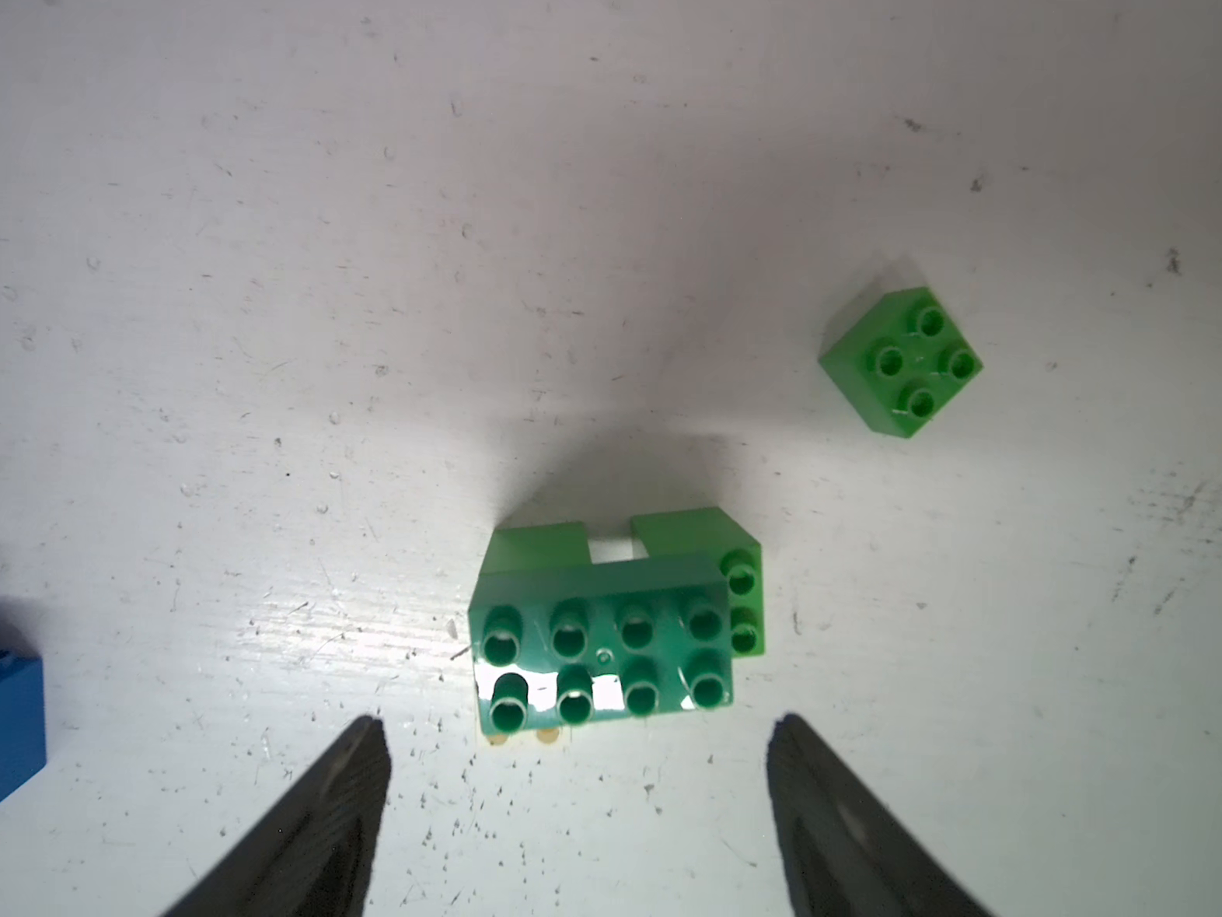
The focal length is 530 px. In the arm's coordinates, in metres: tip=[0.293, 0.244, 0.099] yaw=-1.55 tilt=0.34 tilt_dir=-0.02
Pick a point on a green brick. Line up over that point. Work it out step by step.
Green brick: at (596, 642)
Spot straight below the gripper: (581, 663)
Offset right in the image ≈ 0.003 m
Offset up in the image ≈ 0.003 m
Image right, in the arm's axes = (cos(yaw), sin(yaw)) = (cos(-1.55), sin(-1.55)) = (0.021, -1.000)
Image up, in the arm's axes = (-sin(yaw), cos(yaw)) = (1.000, 0.021)
Move = offset right × image right + offset up × image up = 0.003 × (0.021, -1.000) + 0.003 × (1.000, 0.021) = (0.003, -0.003) m
Goal = tip + move = (0.293, 0.244) + (0.003, -0.003) = (0.296, 0.241) m
Distance to move = √(0.003² + (-0.003)²) = 0.004 m
Already lined up (within 0.02 m)? 0.004 < 0.02, so yes
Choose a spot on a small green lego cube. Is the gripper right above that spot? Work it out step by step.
Small green lego cube: at (902, 361)
Spot straight below the gripper: (581, 663)
Offset right in the image ≈ 0.096 m
Offset up in the image ≈ 0.066 m
Image right, in the arm's axes = (cos(yaw), sin(yaw)) = (cos(-1.55), sin(-1.55)) = (0.021, -1.000)
Image up, in the arm's axes = (-sin(yaw), cos(yaw)) = (1.000, 0.021)
Move = offset right × image right + offset up × image up = 0.096 × (0.021, -1.000) + 0.066 × (1.000, 0.021) = (0.068, -0.095) m
Goal = tip + move = (0.293, 0.244) + (0.068, -0.095) = (0.361, 0.149) m
Distance to move = √(0.068² + (-0.095)²) = 0.117 m
Lined up (within 0.02 m)? 0.117 ≥ 0.02, so no
